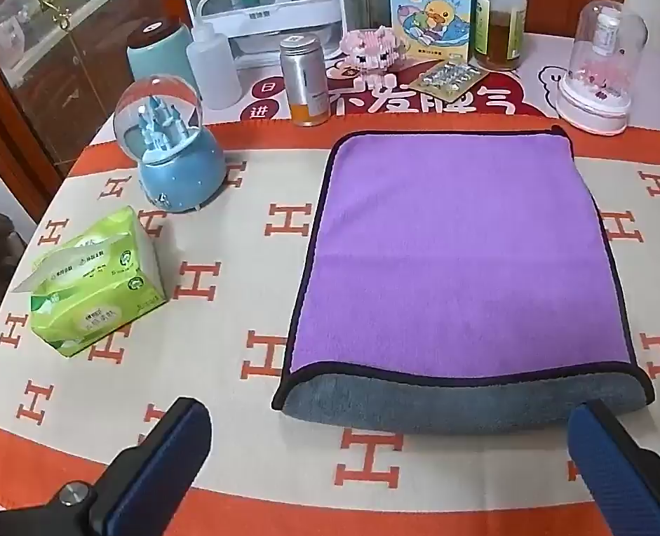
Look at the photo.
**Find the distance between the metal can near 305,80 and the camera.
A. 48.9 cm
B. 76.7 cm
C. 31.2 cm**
A

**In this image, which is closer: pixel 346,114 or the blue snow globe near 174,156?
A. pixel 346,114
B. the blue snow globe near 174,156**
B

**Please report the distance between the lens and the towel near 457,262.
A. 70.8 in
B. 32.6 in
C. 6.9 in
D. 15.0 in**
D

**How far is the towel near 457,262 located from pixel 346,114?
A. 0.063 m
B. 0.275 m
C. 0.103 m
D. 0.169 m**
B

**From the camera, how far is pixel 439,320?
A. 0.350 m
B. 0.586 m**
A

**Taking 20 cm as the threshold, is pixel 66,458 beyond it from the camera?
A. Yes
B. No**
A

